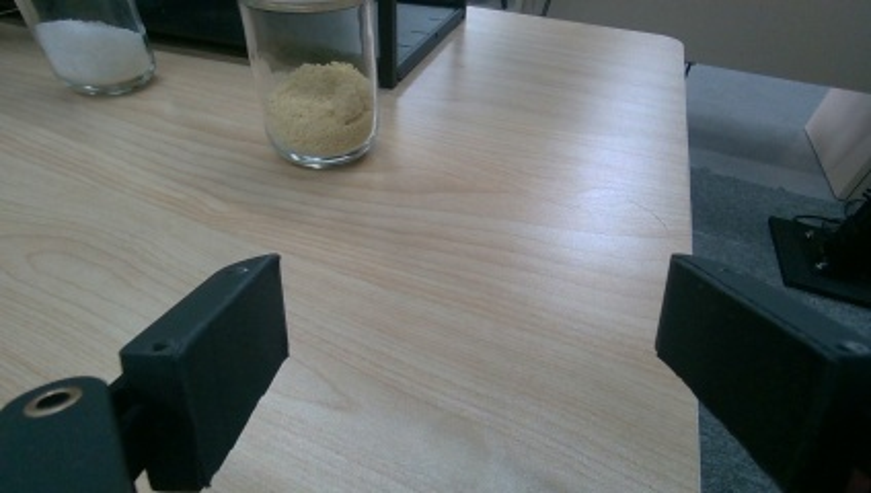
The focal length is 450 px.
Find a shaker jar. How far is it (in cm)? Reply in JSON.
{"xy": [309, 40], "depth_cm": 19.2}
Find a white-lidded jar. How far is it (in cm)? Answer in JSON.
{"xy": [89, 31], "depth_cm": 26.4}
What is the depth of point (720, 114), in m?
1.866
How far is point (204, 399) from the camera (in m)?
0.066
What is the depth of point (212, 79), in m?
0.320
